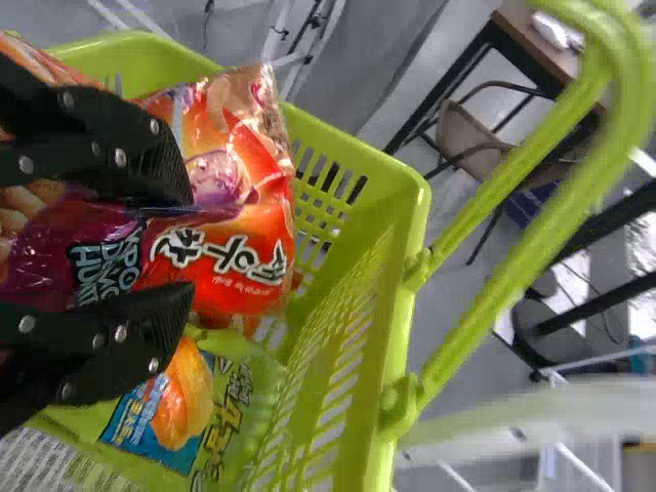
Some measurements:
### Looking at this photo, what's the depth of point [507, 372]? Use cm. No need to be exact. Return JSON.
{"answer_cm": 166}

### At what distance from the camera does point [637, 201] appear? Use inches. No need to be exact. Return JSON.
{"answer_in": 56}

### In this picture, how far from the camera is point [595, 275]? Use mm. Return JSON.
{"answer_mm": 2395}

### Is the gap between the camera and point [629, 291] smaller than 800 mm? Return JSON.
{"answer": false}

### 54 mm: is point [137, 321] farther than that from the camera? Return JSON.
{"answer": true}

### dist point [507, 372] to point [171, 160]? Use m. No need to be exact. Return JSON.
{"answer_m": 1.78}

